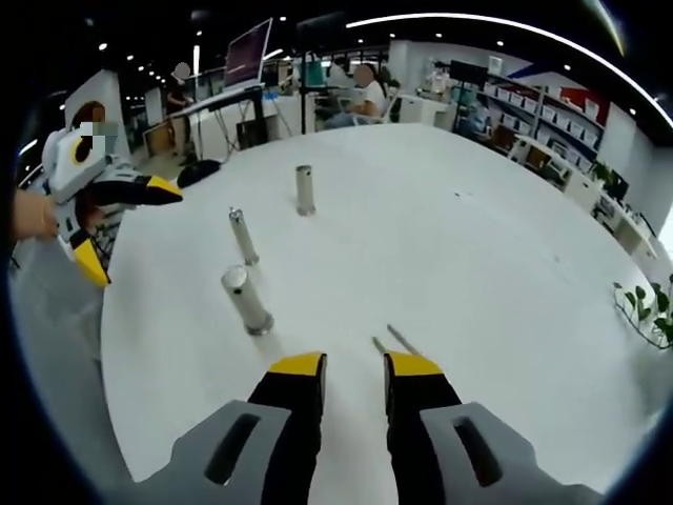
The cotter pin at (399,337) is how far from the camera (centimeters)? 17.3 cm, roughly.
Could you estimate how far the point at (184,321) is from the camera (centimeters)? About 16.7 cm.
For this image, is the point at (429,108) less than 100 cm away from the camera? no
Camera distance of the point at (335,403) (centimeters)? It's roughly 13.3 cm from the lens.
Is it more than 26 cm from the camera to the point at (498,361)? no
